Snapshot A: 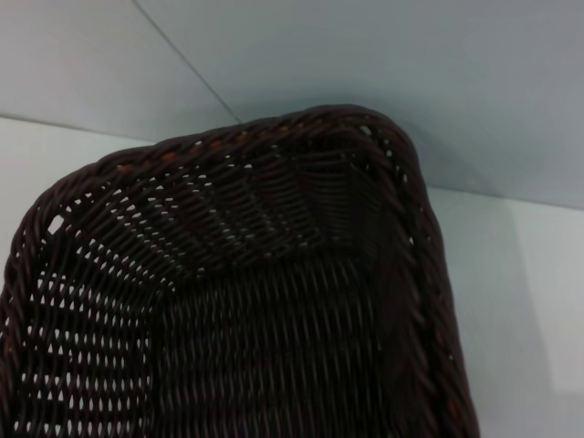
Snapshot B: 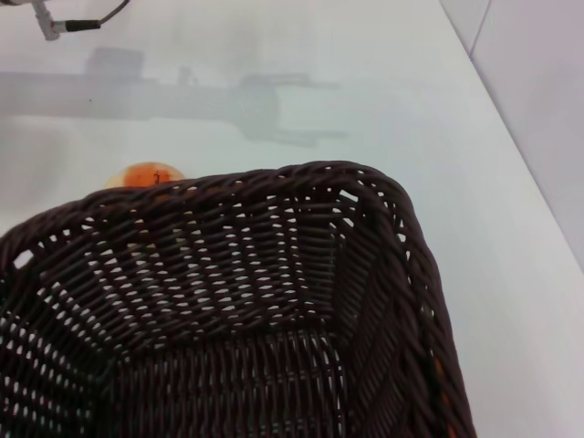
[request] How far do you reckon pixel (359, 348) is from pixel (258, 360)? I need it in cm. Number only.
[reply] 7.4
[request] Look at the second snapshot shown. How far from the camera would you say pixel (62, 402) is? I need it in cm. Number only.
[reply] 33.3
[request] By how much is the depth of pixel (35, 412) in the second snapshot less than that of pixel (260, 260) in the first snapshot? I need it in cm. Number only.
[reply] 6.3
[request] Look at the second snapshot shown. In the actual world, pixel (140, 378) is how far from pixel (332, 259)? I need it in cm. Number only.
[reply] 15.0
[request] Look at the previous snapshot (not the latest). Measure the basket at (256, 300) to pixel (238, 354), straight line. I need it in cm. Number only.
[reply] 3.6
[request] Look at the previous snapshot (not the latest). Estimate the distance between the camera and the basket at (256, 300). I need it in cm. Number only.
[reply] 36.8
